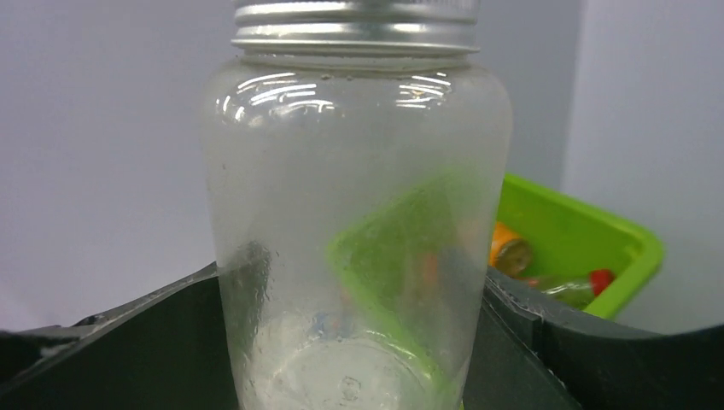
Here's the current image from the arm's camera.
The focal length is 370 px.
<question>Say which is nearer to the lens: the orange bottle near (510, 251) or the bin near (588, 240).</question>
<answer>It's the bin.</answer>
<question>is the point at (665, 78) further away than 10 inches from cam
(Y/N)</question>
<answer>Y</answer>
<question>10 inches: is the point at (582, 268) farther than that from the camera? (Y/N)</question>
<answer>Y</answer>
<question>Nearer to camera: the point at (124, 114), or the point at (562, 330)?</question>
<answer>The point at (562, 330) is nearer.</answer>
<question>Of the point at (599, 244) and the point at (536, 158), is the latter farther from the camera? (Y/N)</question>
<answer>Y</answer>
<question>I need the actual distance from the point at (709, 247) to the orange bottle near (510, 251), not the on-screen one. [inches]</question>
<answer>About 9.3 inches, straight-line.</answer>
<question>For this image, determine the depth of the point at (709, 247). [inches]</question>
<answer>I'd say 18.4 inches.</answer>
